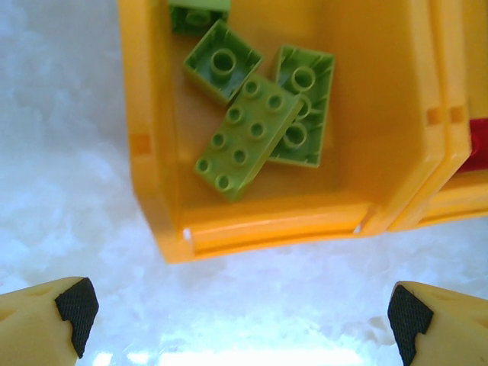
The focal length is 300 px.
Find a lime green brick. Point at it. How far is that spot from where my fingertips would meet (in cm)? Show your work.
Where the fingertips would meet: at (241, 295), depth ≈ 9.4 cm
Lime green brick: at (303, 72), depth ≈ 16.8 cm
Ahead = object depth − fingertip depth = 16.8 − 9.4 = 7.4 cm
Right of the fingertips ≈ 3.6 cm
Down from the fingertips ≈ -9.8 cm
Distance = √(ahead² + right² + down²) = √(7.4² + 3.6² + (-9.8)²) = 12.8 cm
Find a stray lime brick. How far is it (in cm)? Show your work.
Location: (264, 110)
Edges: (214, 187), (278, 86)
Apparent size = √((278 − 214)² + (187 − 86)²) = 120 px
Actual size ≈ 6.1 cm
Depth = focal length × actual size / apparent size = 300 × 6.1 / 120 = 15.2 cm
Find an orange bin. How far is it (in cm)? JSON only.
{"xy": [383, 146], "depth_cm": 14.1}
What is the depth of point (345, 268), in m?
0.198
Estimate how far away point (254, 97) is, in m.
0.152
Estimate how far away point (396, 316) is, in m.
0.091
